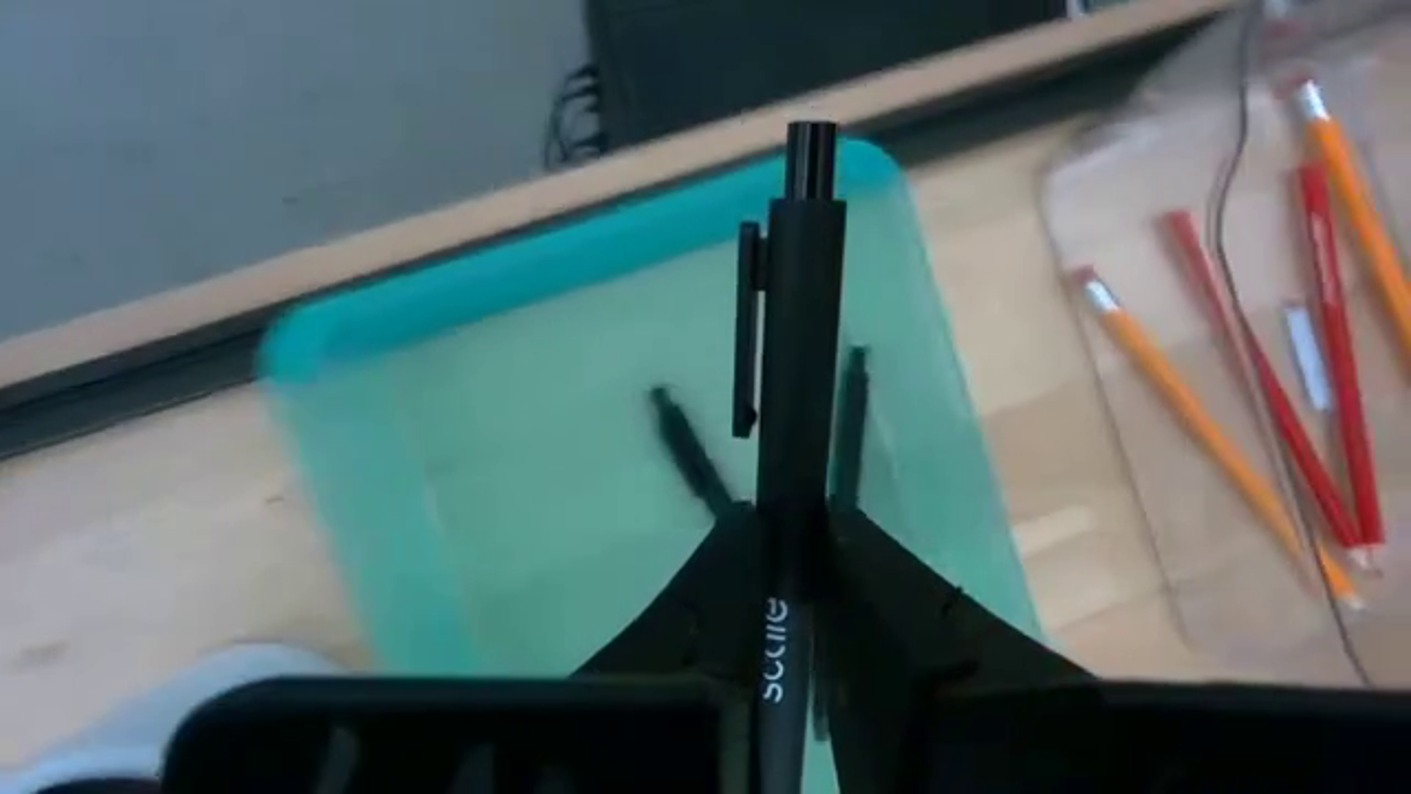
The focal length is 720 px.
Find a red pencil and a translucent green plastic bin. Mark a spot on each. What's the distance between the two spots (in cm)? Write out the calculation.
Red pencil: pixel (1315, 201), depth ≈ 29.3 cm
Translucent green plastic bin: pixel (464, 376), depth ≈ 25.9 cm
Offset in the image plane ≈ 34.9 cm
Depth offset = 29.3 - 25.9 = 3.4 cm
Straight-line distance = √(offset in the image plane² + depth offset²) = √(34.9² + 3.4²) = 35.1 cm
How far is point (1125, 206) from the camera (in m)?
0.285
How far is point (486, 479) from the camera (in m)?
0.263
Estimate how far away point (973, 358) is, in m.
0.282
